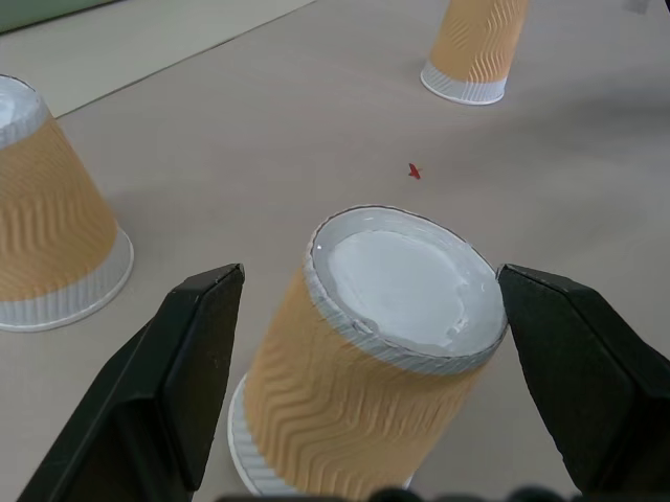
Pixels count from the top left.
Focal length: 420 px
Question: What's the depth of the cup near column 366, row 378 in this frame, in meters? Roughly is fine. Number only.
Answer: 0.09

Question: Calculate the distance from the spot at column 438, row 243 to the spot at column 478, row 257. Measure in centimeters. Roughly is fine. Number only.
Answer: 1

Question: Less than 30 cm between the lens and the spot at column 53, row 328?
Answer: yes

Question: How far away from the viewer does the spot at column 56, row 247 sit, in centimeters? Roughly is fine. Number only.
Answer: 16

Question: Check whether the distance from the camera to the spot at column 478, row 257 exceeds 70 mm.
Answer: yes

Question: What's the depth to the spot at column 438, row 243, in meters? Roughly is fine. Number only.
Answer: 0.11

